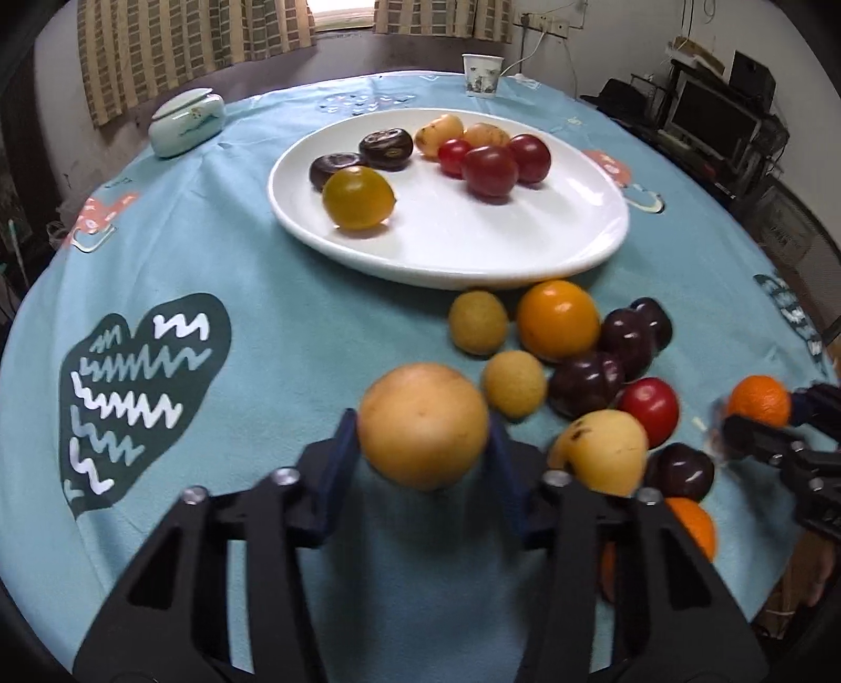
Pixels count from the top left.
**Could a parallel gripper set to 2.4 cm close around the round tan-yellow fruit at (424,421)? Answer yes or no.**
No.

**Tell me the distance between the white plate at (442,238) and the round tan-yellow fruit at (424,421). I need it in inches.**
Around 4.9 in.

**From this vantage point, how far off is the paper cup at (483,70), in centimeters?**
Around 40.3 cm.

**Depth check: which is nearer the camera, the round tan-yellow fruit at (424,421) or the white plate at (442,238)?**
The round tan-yellow fruit.

